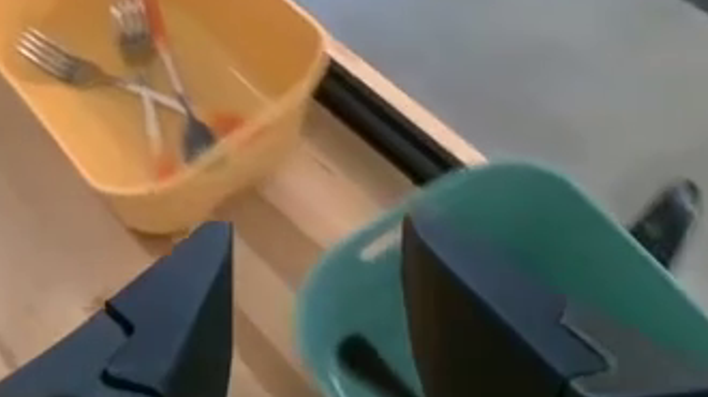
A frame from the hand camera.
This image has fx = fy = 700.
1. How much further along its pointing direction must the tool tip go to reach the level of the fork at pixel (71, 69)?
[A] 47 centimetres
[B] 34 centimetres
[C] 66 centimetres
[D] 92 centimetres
B
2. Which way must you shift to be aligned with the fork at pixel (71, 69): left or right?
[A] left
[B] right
A
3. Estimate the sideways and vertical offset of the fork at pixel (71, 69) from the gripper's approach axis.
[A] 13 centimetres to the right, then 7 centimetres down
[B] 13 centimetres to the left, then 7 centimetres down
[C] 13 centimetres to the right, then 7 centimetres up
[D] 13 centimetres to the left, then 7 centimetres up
B
